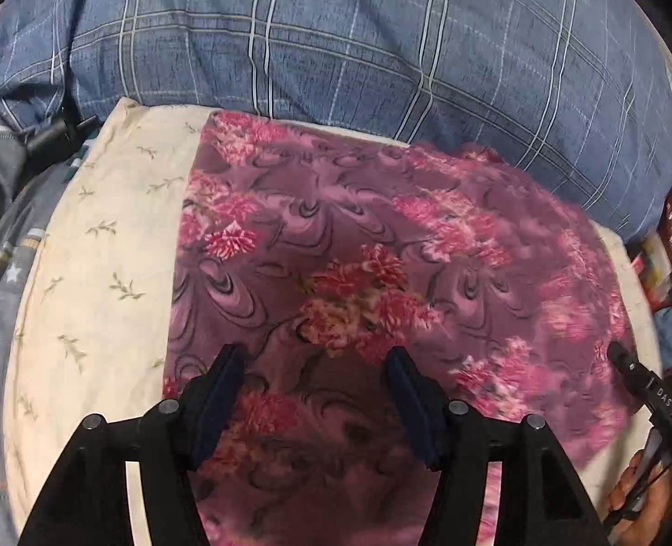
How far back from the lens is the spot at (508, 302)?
~0.154 m
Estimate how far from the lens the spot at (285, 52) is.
~0.185 m
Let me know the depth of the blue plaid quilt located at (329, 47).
~0.185 m
